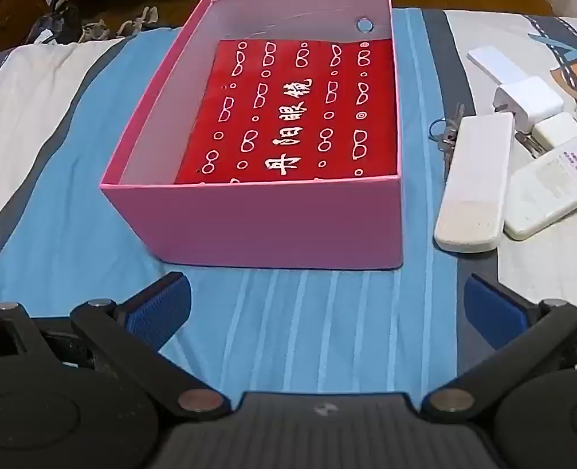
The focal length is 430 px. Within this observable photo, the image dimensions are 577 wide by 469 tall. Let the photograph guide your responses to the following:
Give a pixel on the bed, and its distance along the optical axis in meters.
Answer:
[31, 178], 0.471 meters

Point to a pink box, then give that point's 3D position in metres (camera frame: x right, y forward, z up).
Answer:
[260,224], at (-0.018, 0.285, 0.007)

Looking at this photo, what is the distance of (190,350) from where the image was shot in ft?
1.05

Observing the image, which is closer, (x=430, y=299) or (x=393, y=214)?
(x=393, y=214)

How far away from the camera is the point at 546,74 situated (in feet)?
1.29

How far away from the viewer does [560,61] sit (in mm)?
403

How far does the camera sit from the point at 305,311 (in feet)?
1.05

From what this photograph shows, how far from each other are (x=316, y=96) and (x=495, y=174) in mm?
190

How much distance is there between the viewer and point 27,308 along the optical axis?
1.215ft

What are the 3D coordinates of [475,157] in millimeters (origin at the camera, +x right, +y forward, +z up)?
(159, 337, 63)

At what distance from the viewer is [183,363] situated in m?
0.31

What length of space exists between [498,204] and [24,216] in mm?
494

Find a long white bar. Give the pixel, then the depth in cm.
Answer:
(475,181), 32.4 cm

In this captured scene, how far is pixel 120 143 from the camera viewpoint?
31.1 centimetres

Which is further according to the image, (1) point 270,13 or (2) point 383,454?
(1) point 270,13

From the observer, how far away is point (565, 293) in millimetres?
278

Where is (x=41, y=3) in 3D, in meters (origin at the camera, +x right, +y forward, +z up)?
(-0.805, 1.050, 0.694)

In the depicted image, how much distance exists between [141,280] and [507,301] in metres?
0.33

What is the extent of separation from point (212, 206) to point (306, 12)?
0.28 metres
